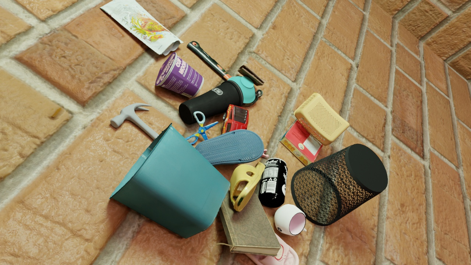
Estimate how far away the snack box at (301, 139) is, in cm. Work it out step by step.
Edge pixels: (287, 130), (316, 157)
Actual span ≈ 15.1 cm
Span in pixels = sqrt((316 - 287)^2 + (157 - 130)^2) = 40 px
Focal length ≈ 340 px
Depth = focal length * actual span / span in pixels = 340 * 15.1 / 40 = 128.3 cm
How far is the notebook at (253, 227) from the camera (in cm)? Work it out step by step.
Edge pixels: (255, 190), (255, 254)
Actual span ≈ 17.5 cm
Span in pixels = 254 - 190 = 64 px
Depth = focal length * actual span / span in pixels = 340 * 17.5 / 64 = 93.0 cm
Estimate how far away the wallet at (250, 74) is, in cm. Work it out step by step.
Edge pixels: (239, 67), (263, 84)
Actual span ≈ 10.8 cm
Span in pixels = sqrt((263 - 239)^2 + (84 - 67)^2) = 29 px
Depth = focal length * actual span / span in pixels = 340 * 10.8 / 29 = 126.6 cm
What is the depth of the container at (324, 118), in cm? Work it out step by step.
Edge pixels: (303, 102), (338, 137)
Actual span ≈ 18.7 cm
Span in pixels = sqrt((338 - 303)^2 + (137 - 102)^2) = 49 px
Depth = focal length * actual span / span in pixels = 340 * 18.7 / 49 = 129.8 cm
